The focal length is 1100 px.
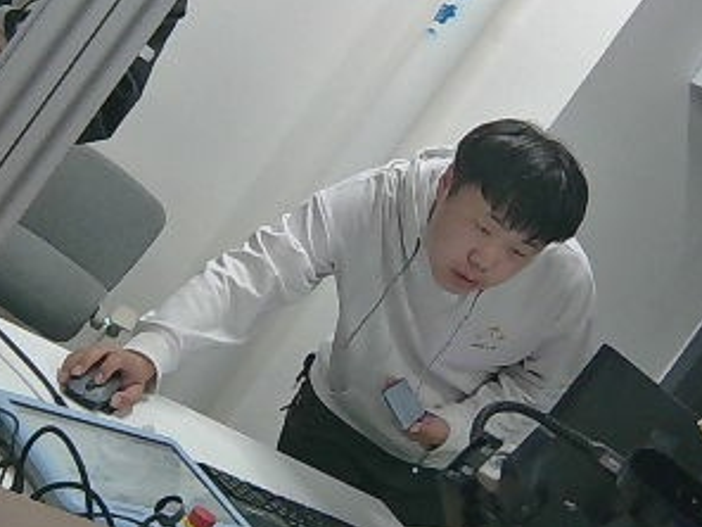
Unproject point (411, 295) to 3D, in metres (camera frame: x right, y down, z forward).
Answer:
(0.096, 0.051, 1.764)

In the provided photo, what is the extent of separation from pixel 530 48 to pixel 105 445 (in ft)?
5.99

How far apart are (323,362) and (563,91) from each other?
3.520 ft

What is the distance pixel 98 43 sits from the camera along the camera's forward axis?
0.66 meters

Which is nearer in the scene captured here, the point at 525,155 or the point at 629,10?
the point at 525,155

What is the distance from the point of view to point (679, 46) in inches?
107.62

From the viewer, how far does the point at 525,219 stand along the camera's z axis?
150.9cm

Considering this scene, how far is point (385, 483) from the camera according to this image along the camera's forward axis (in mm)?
1964

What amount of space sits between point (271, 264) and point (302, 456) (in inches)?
16.56

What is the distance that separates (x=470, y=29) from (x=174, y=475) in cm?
181.0

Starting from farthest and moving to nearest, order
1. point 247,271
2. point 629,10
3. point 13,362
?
point 629,10, point 247,271, point 13,362

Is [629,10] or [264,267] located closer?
[264,267]

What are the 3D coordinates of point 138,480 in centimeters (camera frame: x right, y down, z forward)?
(-23.1, 23.6, 120.7)

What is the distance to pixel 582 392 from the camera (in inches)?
43.37

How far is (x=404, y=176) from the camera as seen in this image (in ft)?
5.73

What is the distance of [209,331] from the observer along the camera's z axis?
1.66 meters

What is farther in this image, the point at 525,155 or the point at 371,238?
the point at 371,238

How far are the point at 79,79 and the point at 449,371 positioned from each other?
121.8 centimetres

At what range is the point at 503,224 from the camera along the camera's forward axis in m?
1.52

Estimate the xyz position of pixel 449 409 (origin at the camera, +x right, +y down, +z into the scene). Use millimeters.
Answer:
(163, 242, 1842)

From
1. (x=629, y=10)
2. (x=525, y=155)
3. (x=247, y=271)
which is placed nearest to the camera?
(x=525, y=155)

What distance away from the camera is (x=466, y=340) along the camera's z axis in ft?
5.80

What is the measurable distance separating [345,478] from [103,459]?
0.83 metres
